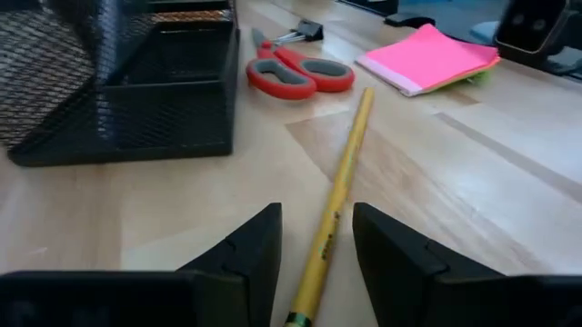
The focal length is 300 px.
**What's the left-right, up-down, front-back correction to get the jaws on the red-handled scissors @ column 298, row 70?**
Left by 0.6 centimetres, then up by 4.7 centimetres, then forward by 14.7 centimetres.

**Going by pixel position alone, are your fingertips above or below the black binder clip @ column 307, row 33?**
Below.

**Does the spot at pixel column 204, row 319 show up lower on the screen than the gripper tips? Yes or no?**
Yes.

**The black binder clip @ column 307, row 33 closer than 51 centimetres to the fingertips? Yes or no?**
Yes.

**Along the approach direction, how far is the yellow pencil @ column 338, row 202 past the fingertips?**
Roughly 1.8 centimetres.

